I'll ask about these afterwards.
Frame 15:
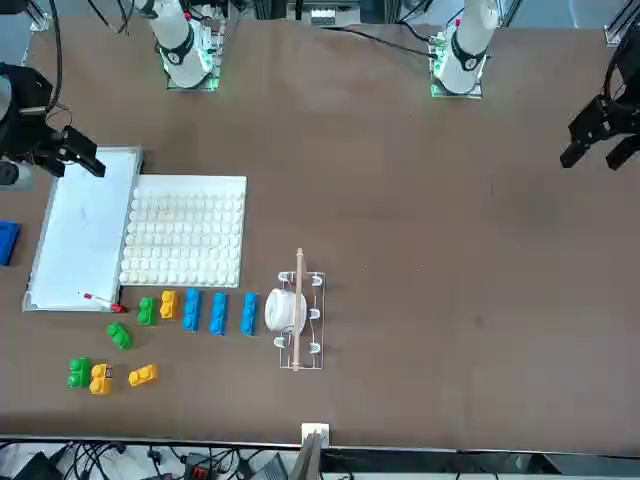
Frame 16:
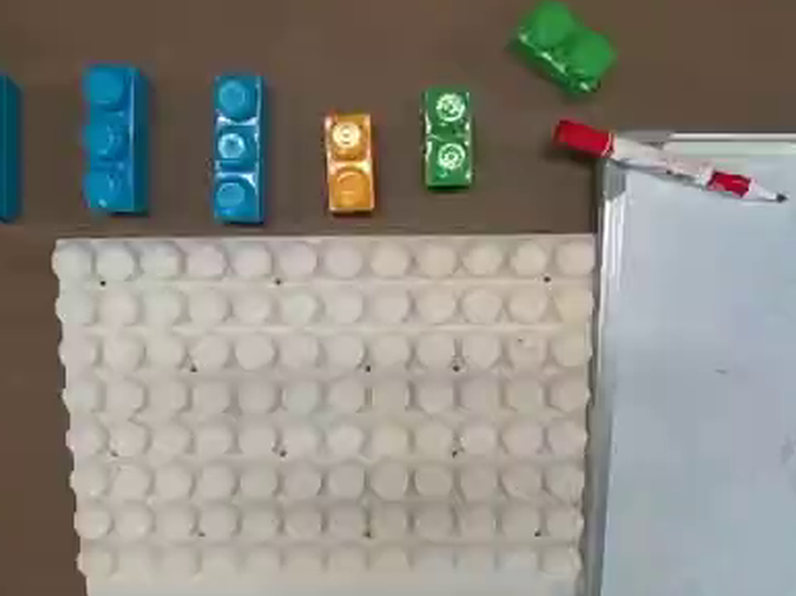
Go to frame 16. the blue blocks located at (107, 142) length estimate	9.2 cm
